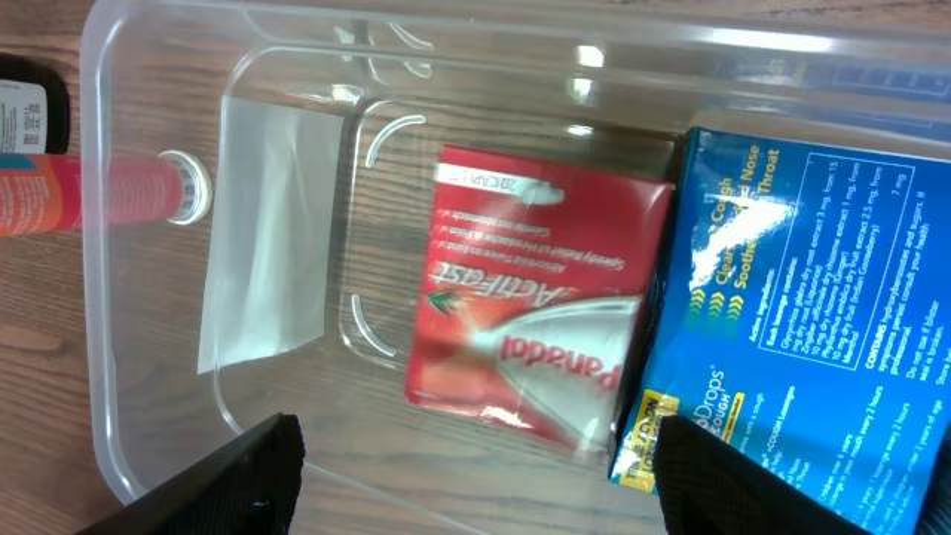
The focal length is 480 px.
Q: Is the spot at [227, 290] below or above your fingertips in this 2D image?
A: In the 2D image, the spot at [227, 290] is above the fingertips.
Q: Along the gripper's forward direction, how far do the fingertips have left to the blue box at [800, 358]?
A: Along the tool axis, the blue box at [800, 358] sits beyond the tool tip by 3.7 cm.
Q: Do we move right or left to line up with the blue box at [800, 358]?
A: From the hand's current position, the blue box at [800, 358] is to the right.
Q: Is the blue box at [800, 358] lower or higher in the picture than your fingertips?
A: The blue box at [800, 358] is higher in the picture.
